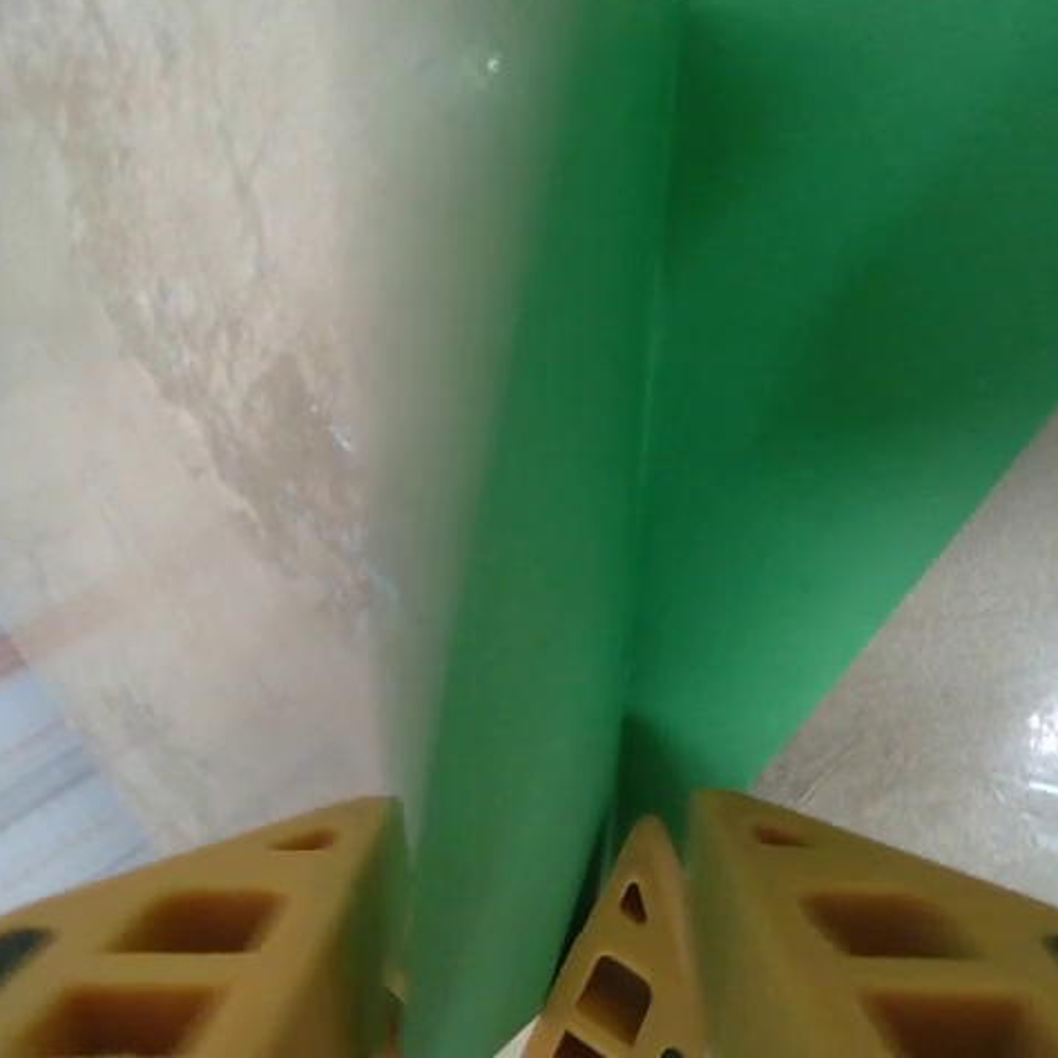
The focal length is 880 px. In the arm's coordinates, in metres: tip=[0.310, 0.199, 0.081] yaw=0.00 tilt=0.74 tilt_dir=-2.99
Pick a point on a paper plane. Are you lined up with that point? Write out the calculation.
Paper plane: pixel (838, 322)
Spot straight below the gripper: (827, 574)
Offset right in the image ≈ -0.005 m
Offset up in the image ≈ 0.038 m
Image right, in the arm's axes = (cos(yaw), sin(yaw)) = (cos(0.00), sin(0.00)) = (1.000, 0.000)
Image up, in the arm's axes = (-sin(yaw), cos(yaw)) = (0.000, 1.000)
Move = offset right × image right + offset up × image up = -0.005 × (1.000, 0.000) + 0.038 × (0.000, 1.000) = (-0.005, 0.038) m
Goal = tip + move = (0.310, 0.199) + (-0.005, 0.038) = (0.305, 0.237) m
Distance to move = √((-0.005)² + 0.038²) = 0.038 m
Lined up (within 0.02 m)? 0.038 ≥ 0.02, so no
